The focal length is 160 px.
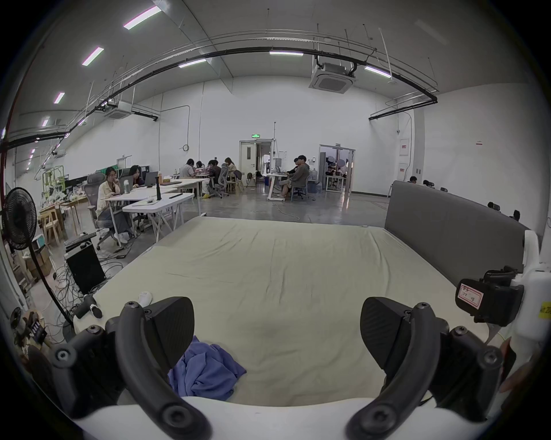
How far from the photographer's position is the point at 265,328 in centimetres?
48.6

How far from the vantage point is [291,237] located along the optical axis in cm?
120.5

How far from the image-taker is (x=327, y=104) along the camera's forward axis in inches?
228.65

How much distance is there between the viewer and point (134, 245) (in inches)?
68.78

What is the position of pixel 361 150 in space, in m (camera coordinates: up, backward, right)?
(3.206, -6.407, 3.943)

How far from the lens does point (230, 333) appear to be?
0.450 metres

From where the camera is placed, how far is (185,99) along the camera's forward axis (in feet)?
18.958

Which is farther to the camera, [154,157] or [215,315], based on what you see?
[154,157]

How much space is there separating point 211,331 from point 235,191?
556.5 centimetres

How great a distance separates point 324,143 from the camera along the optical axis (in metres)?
6.440

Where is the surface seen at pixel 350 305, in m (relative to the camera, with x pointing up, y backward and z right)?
(-0.355, -0.576, 0.311)

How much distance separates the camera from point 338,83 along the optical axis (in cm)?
288.7

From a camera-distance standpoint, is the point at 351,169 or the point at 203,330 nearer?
the point at 203,330

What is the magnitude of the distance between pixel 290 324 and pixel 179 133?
8.858m

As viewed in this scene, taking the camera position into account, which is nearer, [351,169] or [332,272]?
[332,272]

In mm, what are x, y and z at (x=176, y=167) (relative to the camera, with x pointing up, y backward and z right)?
(2640, -6922, -4957)

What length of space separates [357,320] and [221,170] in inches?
189.60

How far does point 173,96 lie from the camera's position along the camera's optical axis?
5673mm

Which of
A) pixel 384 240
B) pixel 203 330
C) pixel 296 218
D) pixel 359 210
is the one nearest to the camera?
pixel 203 330

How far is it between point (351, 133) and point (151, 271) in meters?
8.019

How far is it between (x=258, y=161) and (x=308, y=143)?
2342mm

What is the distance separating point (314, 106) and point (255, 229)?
7057mm

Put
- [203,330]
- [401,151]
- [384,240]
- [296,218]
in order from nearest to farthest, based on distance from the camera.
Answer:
[203,330] → [384,240] → [296,218] → [401,151]
